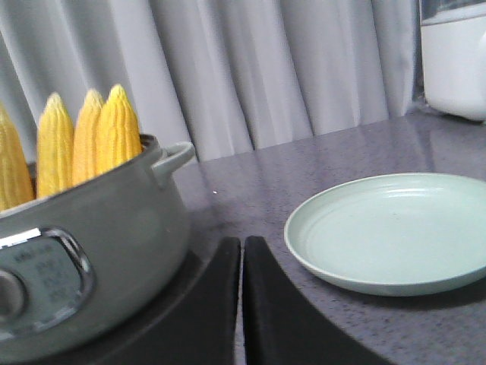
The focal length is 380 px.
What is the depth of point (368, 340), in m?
0.258
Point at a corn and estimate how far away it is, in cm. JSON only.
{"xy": [56, 129], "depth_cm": 45.7}
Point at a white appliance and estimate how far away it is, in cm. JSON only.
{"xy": [452, 24], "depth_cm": 56.6}
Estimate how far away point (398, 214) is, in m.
0.387
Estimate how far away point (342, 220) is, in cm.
39.9
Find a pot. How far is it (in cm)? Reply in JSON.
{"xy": [89, 251], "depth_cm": 30.0}
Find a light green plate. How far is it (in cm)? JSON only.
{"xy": [400, 235], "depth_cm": 35.1}
